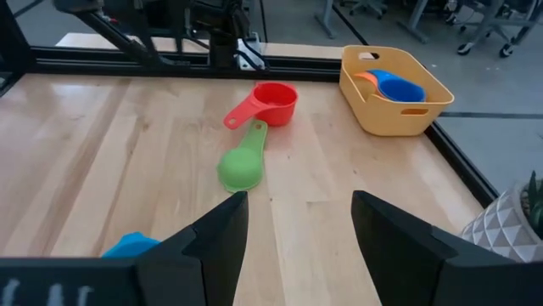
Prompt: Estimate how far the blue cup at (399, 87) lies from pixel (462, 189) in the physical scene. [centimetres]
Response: ~19.7cm

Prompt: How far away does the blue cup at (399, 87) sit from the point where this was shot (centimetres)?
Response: ~48.3cm

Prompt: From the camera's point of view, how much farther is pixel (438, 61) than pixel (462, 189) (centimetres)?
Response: ~244.7cm

